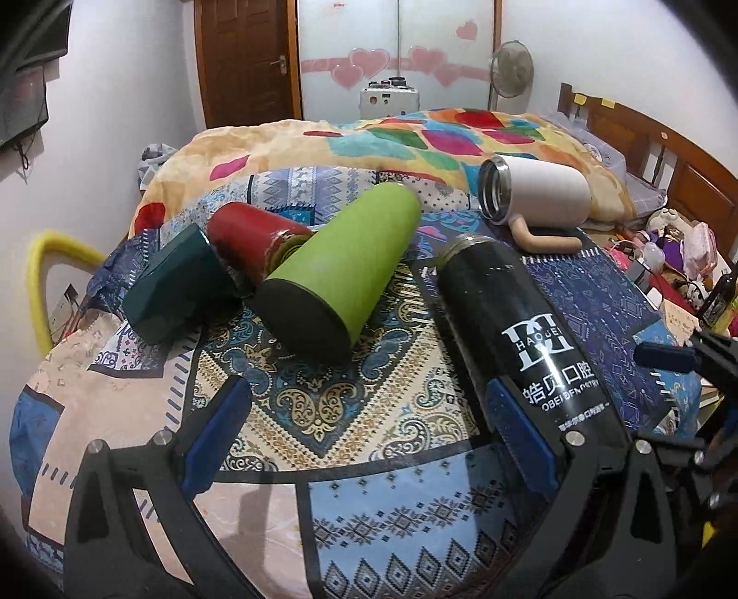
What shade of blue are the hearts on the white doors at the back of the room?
They're pink, not blue
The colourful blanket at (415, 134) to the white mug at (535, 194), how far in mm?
531
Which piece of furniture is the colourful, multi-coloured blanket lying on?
The bed
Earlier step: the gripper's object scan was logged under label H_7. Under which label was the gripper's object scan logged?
The object scan was logged under label H_7.
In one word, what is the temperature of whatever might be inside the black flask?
Unknown
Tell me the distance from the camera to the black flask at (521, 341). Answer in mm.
112
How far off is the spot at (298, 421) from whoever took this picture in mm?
147
